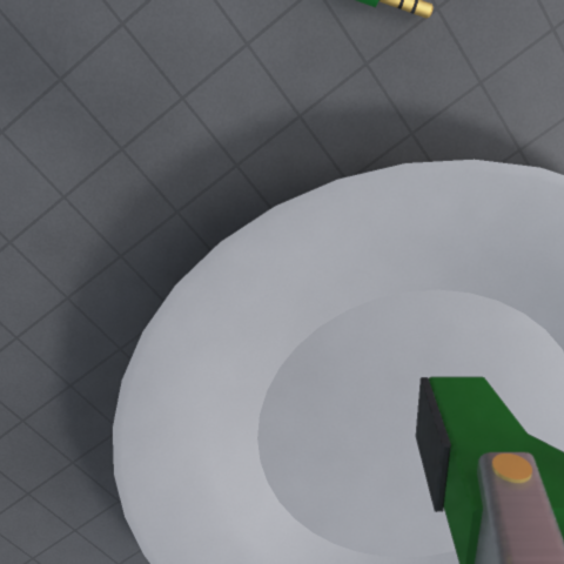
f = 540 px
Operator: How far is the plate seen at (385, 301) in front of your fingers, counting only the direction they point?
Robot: Around 77 mm to go.
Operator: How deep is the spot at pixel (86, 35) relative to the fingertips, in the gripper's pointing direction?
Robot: 78 mm ahead.
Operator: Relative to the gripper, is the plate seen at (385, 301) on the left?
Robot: no
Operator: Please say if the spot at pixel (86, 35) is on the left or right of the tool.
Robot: Easy: left.
